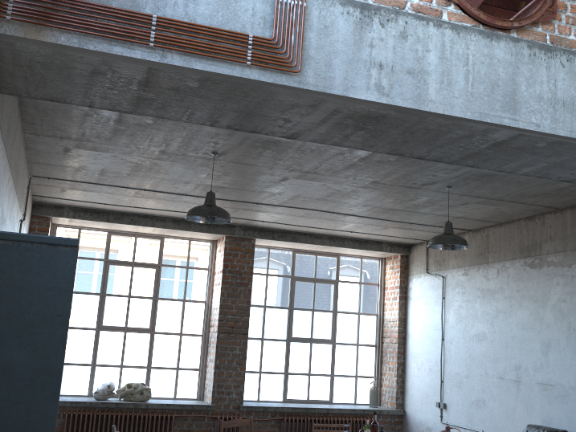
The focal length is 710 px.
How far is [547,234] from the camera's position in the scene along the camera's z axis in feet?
32.0

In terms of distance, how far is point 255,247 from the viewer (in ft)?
44.7

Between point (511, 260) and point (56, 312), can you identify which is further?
point (511, 260)

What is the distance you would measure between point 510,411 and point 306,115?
7008 millimetres

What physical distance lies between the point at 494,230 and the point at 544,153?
5776 millimetres

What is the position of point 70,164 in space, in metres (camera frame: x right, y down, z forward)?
(-2.67, -0.64, 8.86)

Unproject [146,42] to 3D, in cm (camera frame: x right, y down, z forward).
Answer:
(-81, -99, 407)

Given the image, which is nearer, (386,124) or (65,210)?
(386,124)

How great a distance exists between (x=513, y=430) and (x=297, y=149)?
5450 mm

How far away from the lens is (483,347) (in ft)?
36.0

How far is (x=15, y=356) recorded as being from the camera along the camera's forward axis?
3.17 meters

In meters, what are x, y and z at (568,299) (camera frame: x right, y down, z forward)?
(3.66, 1.10, 9.21)

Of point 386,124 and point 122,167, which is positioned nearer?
point 386,124

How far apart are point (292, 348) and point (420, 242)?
3121 mm

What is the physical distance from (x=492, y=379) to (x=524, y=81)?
680cm

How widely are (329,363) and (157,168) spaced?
649 centimetres

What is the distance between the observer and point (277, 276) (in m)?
13.7

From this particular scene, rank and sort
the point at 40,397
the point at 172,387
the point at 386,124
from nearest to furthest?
the point at 40,397 < the point at 386,124 < the point at 172,387

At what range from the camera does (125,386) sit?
1206cm

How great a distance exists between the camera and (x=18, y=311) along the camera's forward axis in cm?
319

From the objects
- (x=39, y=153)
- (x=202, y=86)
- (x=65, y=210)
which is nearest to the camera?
(x=202, y=86)

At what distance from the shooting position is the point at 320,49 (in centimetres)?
444

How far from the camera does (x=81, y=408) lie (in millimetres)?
11544
